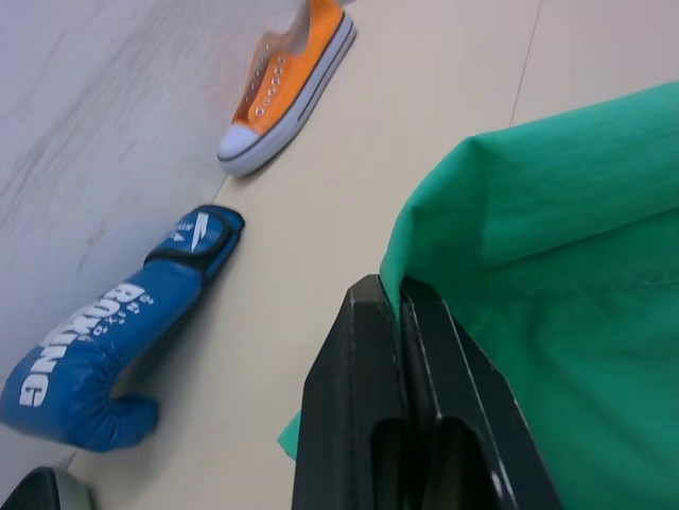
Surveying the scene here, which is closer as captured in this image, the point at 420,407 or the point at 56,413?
the point at 420,407

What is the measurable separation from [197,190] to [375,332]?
0.534 metres

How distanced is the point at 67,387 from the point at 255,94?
39.3 cm

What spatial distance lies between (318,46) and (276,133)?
0.464 feet

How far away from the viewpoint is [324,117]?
524mm

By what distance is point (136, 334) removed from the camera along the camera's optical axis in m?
0.367

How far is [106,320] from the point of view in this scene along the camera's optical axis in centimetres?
36.3

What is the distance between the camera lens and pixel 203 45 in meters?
0.558

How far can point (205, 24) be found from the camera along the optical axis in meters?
0.559

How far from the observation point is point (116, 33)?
0.480 m

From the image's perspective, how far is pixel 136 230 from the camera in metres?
0.502

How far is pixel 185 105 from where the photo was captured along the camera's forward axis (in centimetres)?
54.1

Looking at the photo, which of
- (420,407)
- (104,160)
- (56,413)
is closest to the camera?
(420,407)

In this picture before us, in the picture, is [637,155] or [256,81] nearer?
[637,155]

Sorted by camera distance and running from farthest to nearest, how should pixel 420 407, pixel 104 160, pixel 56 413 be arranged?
pixel 104 160, pixel 56 413, pixel 420 407

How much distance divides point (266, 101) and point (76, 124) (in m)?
0.215

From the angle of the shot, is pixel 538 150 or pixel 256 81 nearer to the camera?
pixel 538 150

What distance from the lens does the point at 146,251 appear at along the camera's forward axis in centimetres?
51.1

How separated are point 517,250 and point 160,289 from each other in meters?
0.375

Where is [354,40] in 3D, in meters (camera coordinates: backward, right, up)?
(-0.588, 0.024, 0.302)

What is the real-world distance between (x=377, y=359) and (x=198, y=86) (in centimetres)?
58.0

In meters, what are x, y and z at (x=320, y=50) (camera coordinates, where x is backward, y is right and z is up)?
(-0.547, -0.023, 0.268)

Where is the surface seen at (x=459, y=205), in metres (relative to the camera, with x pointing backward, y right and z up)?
(-0.082, 0.024, 0.010)
